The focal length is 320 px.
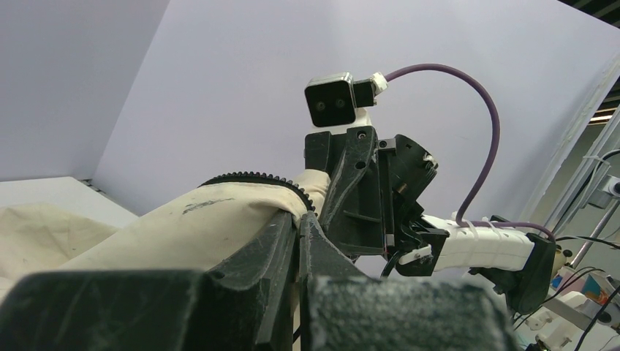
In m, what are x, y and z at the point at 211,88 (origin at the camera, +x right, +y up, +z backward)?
(-0.243, 0.228, -0.794)

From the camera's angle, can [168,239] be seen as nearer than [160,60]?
Yes

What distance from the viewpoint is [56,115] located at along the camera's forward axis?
670 millimetres

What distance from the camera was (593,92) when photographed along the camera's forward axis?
70.6 centimetres

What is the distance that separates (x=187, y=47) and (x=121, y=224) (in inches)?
18.01

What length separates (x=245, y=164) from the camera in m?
0.791

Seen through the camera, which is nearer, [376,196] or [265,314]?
[265,314]

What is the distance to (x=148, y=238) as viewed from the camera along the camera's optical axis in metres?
0.153

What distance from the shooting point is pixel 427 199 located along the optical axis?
0.762m

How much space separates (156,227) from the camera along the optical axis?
0.502 feet

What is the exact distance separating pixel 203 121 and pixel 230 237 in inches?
28.01

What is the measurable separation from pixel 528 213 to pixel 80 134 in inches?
42.68

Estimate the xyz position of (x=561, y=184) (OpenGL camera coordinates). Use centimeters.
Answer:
(61.5, -1.2, -76.0)

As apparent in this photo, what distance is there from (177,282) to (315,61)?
77.8 cm

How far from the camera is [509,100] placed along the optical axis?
2.351 feet

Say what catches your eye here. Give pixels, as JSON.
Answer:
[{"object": "zipper teeth", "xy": [251, 176]}]

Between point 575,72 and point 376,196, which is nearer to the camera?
point 376,196

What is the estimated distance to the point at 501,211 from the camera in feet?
2.431
